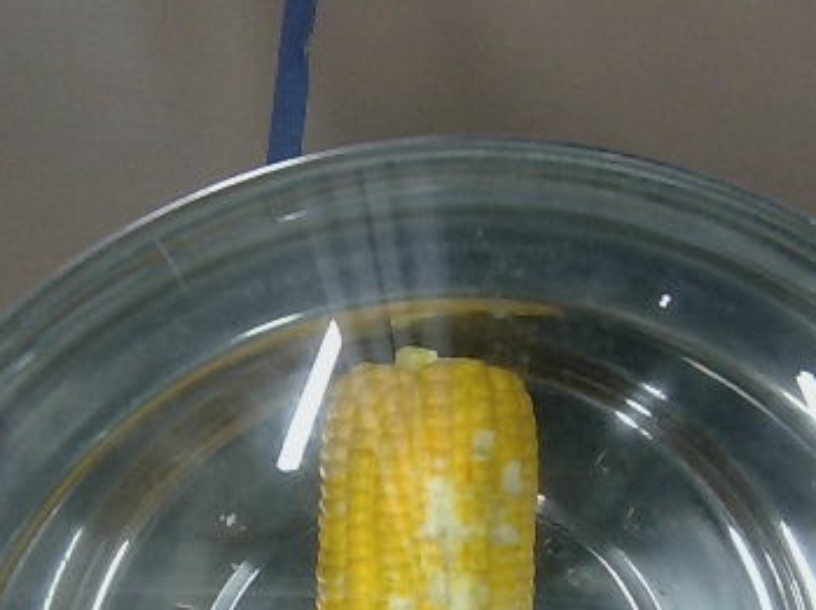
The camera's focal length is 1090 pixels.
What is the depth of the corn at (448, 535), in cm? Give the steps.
True size ≈ 4.8 cm
Opposite edges: (321, 532), (532, 538)
Size in the image = √((532 − 321)² + (538 − 532)²) = 211 px
Depth = focal length × true size ÷ size in the image = 1090 × 4.8 ÷ 211 = 24.8 cm
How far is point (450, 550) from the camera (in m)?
0.236
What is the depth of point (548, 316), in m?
0.232
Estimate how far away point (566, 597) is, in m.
0.288
